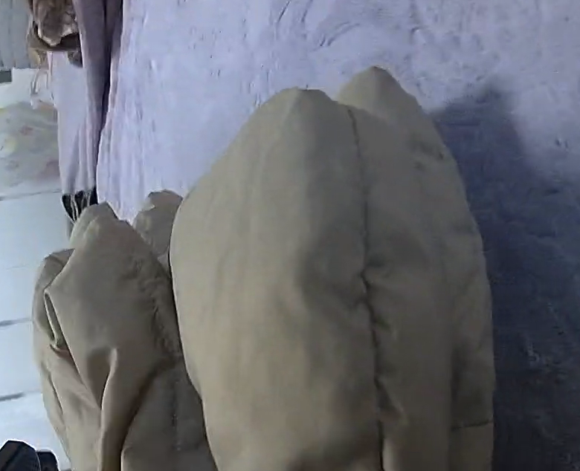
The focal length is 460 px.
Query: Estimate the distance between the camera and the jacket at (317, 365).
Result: About 2.5 inches
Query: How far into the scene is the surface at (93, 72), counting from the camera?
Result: About 26.3 inches
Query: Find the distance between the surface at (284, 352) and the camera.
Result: About 2.6 inches
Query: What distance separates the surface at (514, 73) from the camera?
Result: About 3.8 inches
